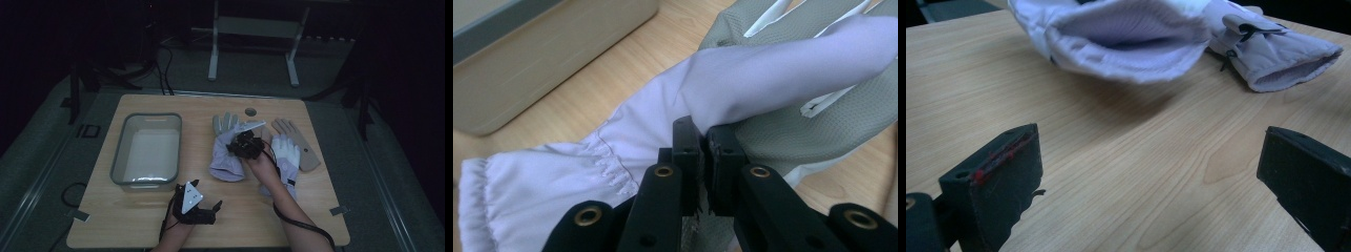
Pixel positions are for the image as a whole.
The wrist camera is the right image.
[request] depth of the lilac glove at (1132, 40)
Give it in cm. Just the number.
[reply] 16.1
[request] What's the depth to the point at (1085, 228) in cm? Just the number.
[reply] 12.4
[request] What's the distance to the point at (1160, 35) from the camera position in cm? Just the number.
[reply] 16.1
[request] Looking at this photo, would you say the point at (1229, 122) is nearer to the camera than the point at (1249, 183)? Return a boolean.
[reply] false
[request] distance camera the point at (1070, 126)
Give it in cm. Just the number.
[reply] 18.6
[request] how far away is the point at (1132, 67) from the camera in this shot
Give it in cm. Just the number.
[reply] 14.8
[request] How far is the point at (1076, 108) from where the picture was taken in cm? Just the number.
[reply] 20.4
